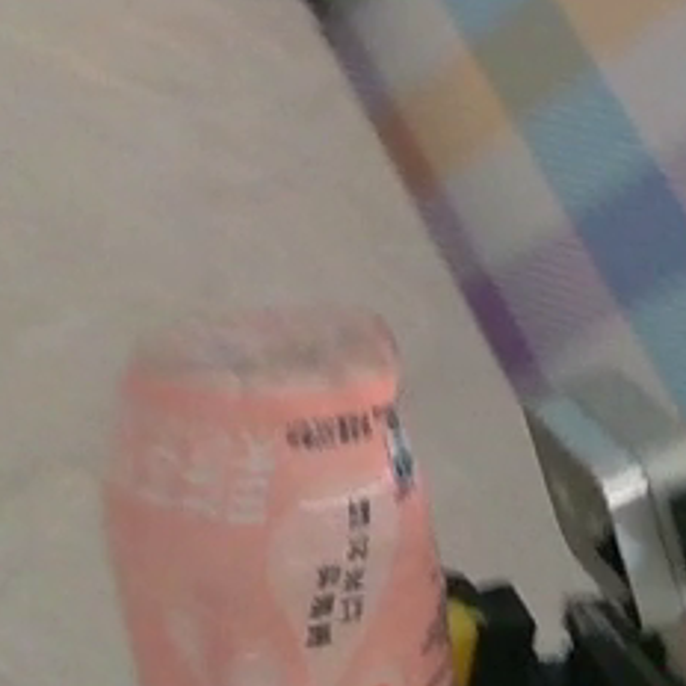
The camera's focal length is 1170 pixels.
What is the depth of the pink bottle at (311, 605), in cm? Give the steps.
True size ≈ 6.1 cm
Opposite edges: (131, 639), (442, 581)
Size in pixels = √((442 - 131)² + (639 - 581)²) = 316 px
Distance = focal length · true size / size in pixels = 1170 · 6.1 / 316 = 22.6 cm
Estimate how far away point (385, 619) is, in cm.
21.6
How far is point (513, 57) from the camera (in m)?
0.957
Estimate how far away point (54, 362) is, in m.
0.635
